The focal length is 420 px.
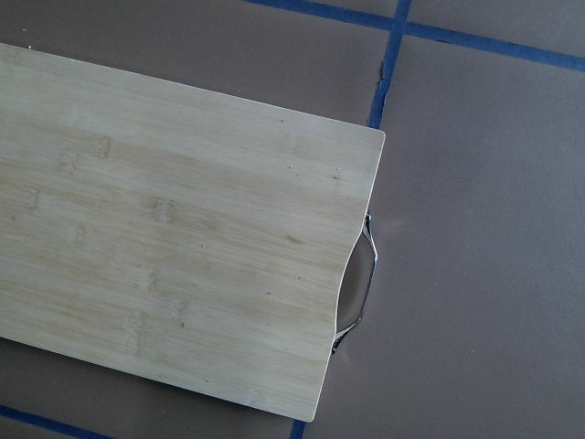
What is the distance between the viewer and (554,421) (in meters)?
0.34

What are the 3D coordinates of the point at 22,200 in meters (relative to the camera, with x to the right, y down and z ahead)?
(-0.229, -0.015, 0.355)

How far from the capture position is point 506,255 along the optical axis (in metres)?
0.34

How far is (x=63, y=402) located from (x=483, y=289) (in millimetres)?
371

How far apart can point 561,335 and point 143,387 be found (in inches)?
13.80

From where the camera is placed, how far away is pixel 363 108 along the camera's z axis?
0.34 meters

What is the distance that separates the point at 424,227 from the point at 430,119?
87 millimetres

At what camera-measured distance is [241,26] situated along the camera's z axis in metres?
0.35

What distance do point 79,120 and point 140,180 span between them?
0.07m

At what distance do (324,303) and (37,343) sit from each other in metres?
0.25

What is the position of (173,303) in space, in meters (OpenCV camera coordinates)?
(-0.099, 0.070, 0.349)

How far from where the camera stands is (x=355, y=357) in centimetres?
35.1

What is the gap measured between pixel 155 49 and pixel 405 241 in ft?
0.86

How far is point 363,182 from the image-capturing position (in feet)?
1.10

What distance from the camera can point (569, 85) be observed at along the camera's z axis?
0.33 m

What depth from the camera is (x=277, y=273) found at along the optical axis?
34.2 centimetres

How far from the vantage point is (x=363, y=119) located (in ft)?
1.13

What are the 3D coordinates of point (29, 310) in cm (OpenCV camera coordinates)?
(-22.5, 7.9, 35.9)
